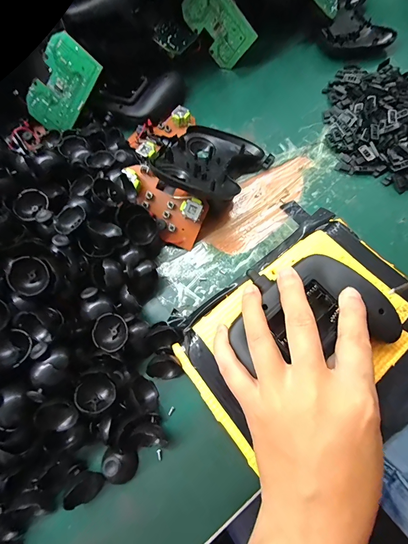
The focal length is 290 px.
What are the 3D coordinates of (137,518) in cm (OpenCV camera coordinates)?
(-4.8, 17.8, 20.8)

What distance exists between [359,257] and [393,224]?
0.207 feet

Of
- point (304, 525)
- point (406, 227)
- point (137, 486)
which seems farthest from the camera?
point (406, 227)

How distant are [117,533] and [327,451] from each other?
171 millimetres

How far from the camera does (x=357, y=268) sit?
249 mm

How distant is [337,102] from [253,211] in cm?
18.1

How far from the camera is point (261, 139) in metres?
0.331

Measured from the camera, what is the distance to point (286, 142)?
326 millimetres

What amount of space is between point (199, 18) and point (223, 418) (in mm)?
445

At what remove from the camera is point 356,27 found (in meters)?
0.379

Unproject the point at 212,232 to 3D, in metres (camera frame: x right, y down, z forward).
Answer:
(0.009, -0.040, 0.289)

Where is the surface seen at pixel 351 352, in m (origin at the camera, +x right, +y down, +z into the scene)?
(0.089, 0.049, 0.173)

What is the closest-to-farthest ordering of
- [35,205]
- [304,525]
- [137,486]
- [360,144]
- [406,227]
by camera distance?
[304,525] → [137,486] → [35,205] → [406,227] → [360,144]

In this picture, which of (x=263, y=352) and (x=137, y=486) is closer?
(x=263, y=352)

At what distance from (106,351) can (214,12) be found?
0.404 metres

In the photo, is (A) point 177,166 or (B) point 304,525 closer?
(B) point 304,525

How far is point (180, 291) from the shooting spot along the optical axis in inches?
10.50

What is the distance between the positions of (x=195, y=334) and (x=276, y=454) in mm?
104

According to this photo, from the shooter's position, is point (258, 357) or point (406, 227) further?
point (406, 227)

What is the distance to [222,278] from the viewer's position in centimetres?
26.9

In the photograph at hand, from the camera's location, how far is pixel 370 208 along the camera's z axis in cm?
28.6

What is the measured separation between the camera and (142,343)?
239 millimetres

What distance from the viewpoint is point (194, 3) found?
1.142 feet
